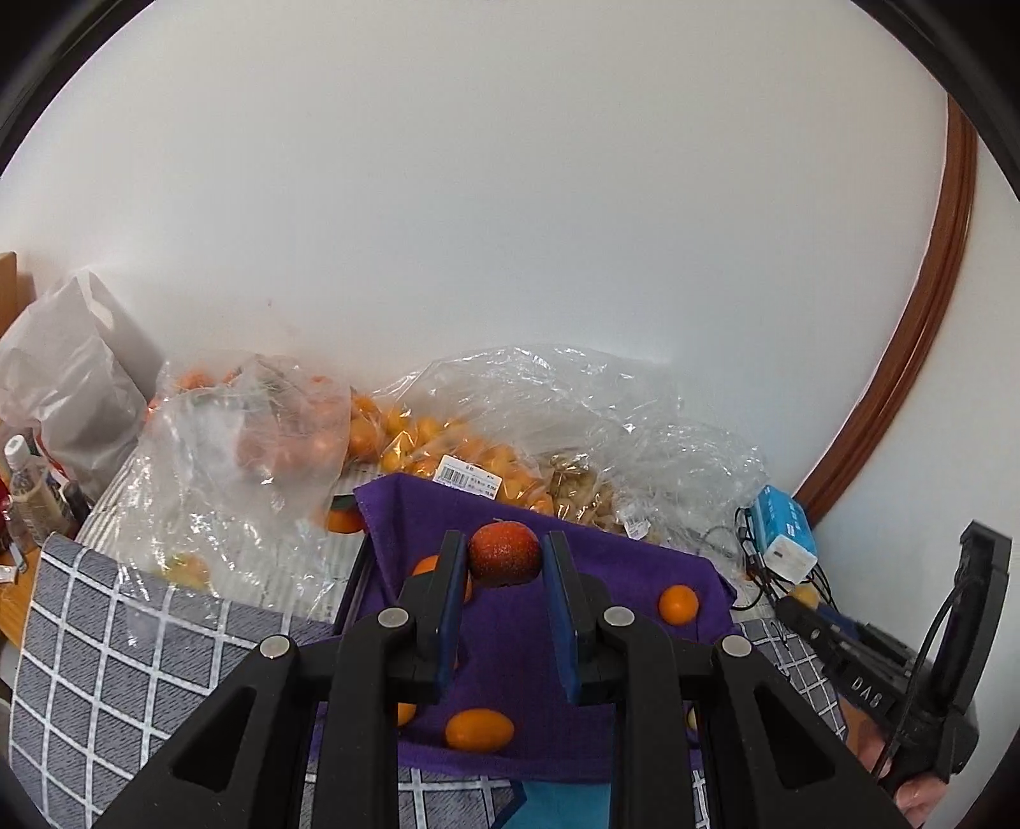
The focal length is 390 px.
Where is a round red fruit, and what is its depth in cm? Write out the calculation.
Pixel: (505, 551)
Edge pixels: (501, 521), (508, 585)
Size in pixels = sqrt((508 - 501)^2 + (585 - 521)^2) = 64 px
Actual size ≈ 2.0 cm
Distance = focal length * actual size / size in pixels = 390 * 2.0 / 64 = 12.2 cm
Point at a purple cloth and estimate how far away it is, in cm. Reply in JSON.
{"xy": [637, 567], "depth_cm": 34.3}
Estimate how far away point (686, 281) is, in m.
0.366
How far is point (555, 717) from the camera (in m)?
0.216
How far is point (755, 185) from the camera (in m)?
0.298
